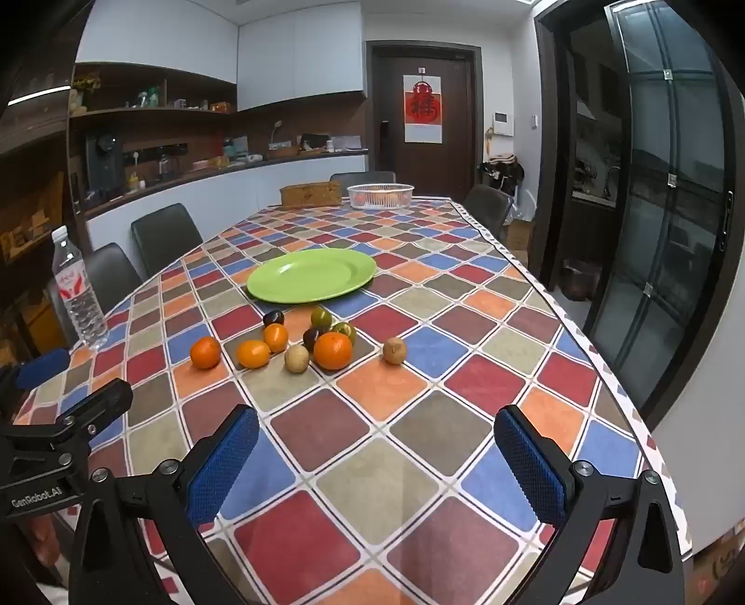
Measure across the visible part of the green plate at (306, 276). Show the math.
Real span ≈ 21.9 cm
Opposite edges: (246, 283), (376, 267)
Span in the image = √((376 - 246)² + (283 - 267)²) = 131 px
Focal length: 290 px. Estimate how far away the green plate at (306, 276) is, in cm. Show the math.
Depth = focal length × real span / span in the image = 290 × 21.9 / 131 = 48.5 cm
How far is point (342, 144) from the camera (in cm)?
201.9
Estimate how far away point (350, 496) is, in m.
0.178
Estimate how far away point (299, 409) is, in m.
0.248
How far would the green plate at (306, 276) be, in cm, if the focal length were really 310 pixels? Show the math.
Depth = focal length × real span / span in the image = 310 × 21.9 / 131 = 51.8 cm
